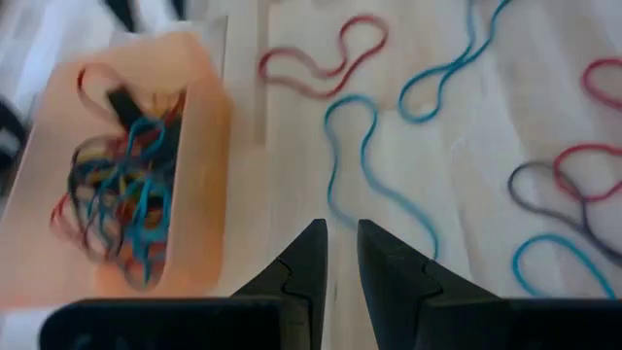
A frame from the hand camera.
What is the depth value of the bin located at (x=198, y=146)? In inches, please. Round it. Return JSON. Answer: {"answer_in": 8}
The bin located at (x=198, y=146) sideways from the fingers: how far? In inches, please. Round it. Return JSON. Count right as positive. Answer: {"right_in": -3}
